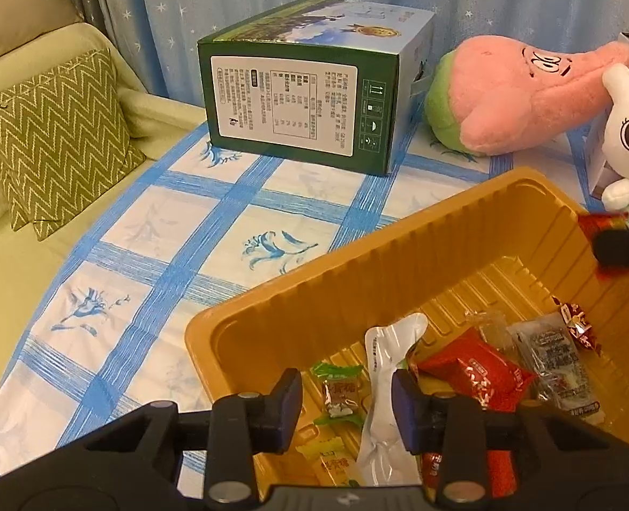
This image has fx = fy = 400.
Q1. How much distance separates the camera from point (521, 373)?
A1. I'd say 8.0 inches.

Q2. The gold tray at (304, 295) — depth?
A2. 8.6 inches.

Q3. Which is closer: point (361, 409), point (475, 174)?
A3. Point (361, 409) is nearer.

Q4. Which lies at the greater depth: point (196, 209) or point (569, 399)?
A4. That would be point (196, 209).

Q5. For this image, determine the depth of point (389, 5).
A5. Roughly 19.0 inches from the viewpoint.

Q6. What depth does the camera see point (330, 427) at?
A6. Its depth is about 8.7 inches.

